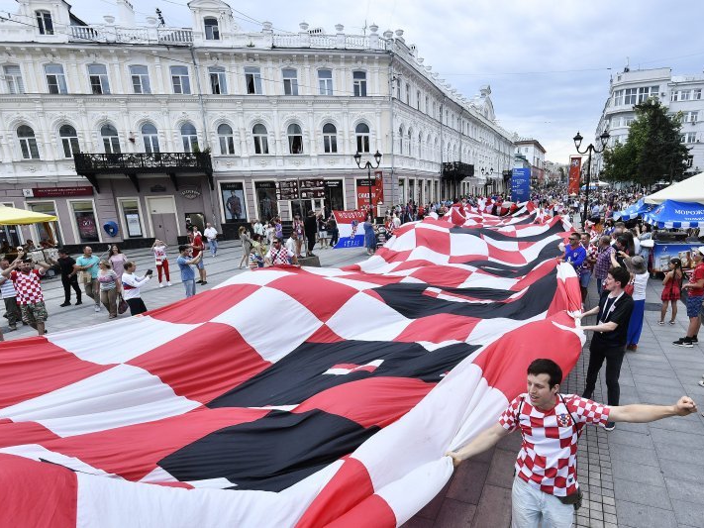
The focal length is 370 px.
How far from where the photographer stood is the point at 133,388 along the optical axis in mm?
3559

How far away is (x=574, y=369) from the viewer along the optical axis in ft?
17.7

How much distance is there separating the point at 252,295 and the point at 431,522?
3.27 meters

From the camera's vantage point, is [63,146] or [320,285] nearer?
[320,285]

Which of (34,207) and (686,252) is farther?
(34,207)

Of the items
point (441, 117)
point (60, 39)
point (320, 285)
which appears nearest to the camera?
point (320, 285)

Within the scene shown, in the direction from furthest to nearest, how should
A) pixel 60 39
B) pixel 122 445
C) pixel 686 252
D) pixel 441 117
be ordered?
pixel 441 117
pixel 60 39
pixel 686 252
pixel 122 445

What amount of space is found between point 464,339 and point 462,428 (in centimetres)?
178

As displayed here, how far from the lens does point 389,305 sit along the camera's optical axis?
217 inches

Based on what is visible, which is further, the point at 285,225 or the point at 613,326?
the point at 285,225

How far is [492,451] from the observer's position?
3.86 m

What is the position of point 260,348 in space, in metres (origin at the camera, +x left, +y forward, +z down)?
(1.11, 4.50, 1.03)

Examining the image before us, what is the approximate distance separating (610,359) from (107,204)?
90.0 feet

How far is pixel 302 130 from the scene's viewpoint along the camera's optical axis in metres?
24.5

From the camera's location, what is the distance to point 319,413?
2997 mm

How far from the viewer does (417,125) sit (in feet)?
98.1

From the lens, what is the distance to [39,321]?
313 inches

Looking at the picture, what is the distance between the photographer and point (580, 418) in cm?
229

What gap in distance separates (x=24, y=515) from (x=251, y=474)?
3.91 feet

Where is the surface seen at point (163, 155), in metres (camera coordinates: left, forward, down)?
(11.48, 22.73, -6.67)

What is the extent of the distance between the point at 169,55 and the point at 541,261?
24.5 metres

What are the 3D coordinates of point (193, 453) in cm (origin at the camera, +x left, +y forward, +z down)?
(112, 262, 134)

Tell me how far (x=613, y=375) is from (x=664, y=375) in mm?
1940
